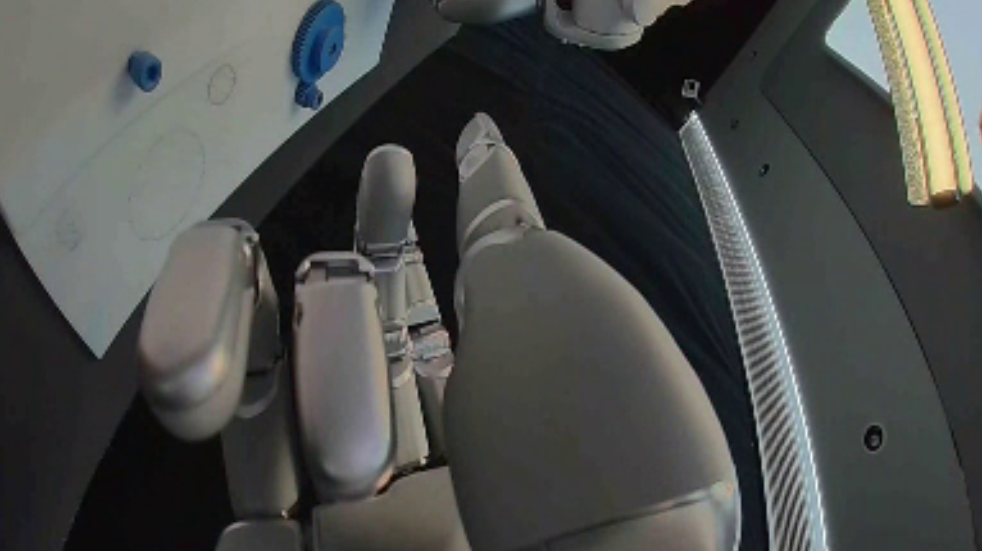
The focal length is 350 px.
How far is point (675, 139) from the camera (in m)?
2.640
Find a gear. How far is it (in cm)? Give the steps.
Position in the image: (321, 37)
Edges: (295, 98), (335, 3)
Span in pixels = sqrt((335 - 295)**2 + (98 - 3)**2) = 103 px
True span ~ 7.5 cm
Depth = focal length * true span / span in pixels = 350 * 7.5 / 103 = 25.5 cm
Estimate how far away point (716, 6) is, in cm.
230.1
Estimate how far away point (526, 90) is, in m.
1.540
